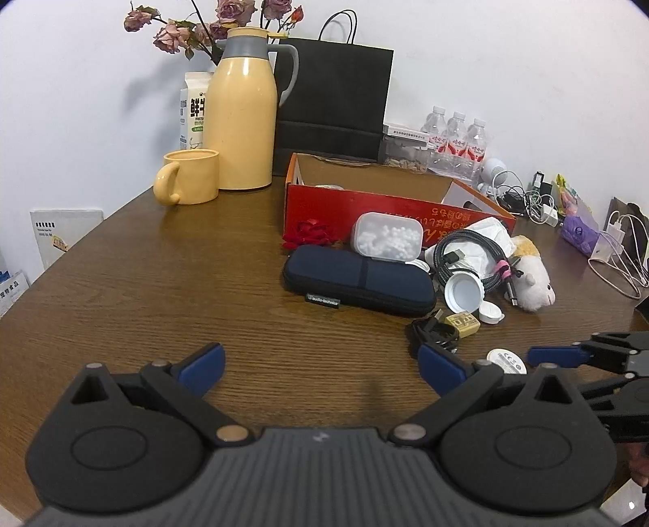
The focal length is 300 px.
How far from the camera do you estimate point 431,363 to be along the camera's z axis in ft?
0.404

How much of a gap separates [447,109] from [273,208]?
22.71 inches

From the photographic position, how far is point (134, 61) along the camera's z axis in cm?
56.2

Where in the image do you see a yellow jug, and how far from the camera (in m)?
[241,113], 0.456 m

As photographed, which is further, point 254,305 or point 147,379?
point 254,305

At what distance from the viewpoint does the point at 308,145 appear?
2.074 feet

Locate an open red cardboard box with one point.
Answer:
[364,207]

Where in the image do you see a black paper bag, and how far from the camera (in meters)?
(337, 94), 0.577 meters

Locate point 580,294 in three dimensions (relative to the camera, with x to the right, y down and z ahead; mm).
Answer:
(411, 38, 354)

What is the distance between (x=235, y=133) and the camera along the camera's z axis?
471 millimetres

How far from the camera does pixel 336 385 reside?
0.634 ft

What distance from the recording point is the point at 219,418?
64 mm

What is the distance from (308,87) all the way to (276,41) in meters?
0.136

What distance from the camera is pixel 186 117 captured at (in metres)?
0.517

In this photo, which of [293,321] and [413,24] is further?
[413,24]

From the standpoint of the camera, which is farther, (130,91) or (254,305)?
(130,91)

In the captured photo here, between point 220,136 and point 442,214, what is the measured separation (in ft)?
1.255

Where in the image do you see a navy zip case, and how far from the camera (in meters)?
(358, 279), 0.260 meters

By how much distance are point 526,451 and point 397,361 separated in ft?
0.580

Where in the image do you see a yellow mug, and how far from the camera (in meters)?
(190, 182), 0.426 meters

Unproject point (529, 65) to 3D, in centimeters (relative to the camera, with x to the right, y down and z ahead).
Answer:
(61.5, -61.3, 58.7)

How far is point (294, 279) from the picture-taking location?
0.862 ft
